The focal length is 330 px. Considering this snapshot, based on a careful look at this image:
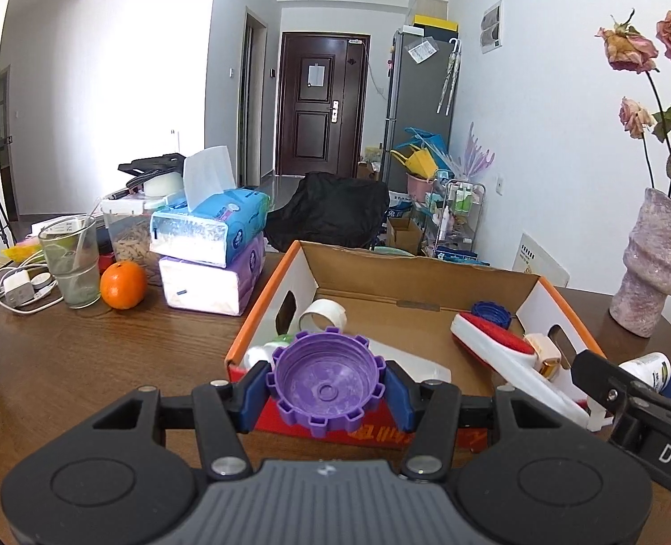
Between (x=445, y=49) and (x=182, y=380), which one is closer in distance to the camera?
(x=182, y=380)

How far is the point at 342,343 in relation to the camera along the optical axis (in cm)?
15.3

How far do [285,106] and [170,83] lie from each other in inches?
89.54

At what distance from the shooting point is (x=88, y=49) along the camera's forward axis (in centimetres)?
186.2

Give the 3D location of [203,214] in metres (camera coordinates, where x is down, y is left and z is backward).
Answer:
(-0.063, 0.139, -0.330)

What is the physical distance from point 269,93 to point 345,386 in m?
4.397

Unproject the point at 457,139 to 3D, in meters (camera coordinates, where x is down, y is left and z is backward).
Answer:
(-1.070, -0.980, -2.403)

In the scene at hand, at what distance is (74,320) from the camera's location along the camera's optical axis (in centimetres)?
32.2

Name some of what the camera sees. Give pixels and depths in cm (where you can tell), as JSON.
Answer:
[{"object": "cardboard box", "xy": [419, 274], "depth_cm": 40.4}, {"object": "purple cap", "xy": [327, 384], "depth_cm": 14.5}, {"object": "glass", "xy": [73, 268]}, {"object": "dark door", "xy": [321, 109], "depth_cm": 414.1}, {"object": "grey fridge", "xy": [419, 105], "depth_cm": 254.8}, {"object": "tape roll", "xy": [323, 315]}]

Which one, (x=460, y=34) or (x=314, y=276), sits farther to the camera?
(x=460, y=34)

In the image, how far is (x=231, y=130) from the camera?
2913 millimetres

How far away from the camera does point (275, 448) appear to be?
0.739 ft

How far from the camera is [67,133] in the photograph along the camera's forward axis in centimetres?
222.7

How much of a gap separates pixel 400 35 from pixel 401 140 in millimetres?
953

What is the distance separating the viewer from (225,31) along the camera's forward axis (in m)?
2.190

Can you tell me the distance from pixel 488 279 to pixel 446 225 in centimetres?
159.1

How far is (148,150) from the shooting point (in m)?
2.326

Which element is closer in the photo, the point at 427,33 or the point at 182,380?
the point at 182,380
